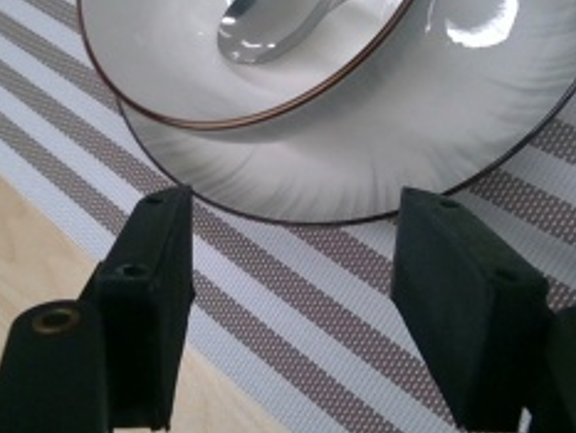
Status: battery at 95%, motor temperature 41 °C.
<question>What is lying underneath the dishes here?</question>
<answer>A striped woven placemat</answer>
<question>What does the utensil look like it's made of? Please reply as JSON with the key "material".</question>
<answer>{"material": "metal"}</answer>
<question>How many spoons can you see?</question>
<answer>Just one</answer>
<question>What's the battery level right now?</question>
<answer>95%</answer>
<question>What's the camera's distance to the bowl at 152,3 in millimeters?</question>
<answer>Looks like 180 millimetres.</answer>
